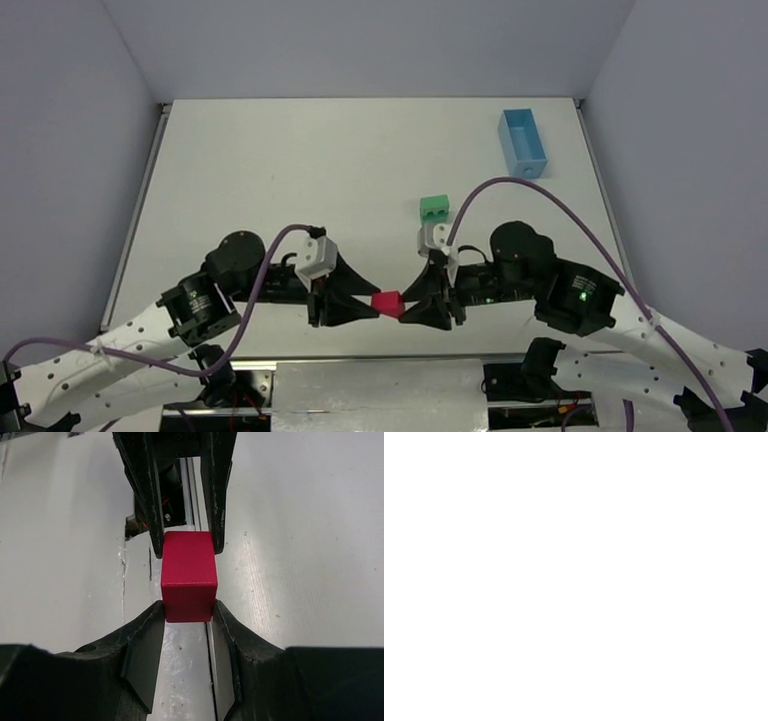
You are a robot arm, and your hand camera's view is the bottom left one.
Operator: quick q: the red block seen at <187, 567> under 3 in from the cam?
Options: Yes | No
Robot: No
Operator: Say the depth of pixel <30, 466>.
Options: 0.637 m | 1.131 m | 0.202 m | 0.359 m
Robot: 0.637 m
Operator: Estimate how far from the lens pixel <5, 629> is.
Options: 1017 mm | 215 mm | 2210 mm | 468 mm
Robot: 468 mm
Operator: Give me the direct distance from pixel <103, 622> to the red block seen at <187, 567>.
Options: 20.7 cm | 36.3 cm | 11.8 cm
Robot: 36.3 cm
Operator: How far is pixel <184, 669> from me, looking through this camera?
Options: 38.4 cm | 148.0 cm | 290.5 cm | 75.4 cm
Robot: 38.4 cm
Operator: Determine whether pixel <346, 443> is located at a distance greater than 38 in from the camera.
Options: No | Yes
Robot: No
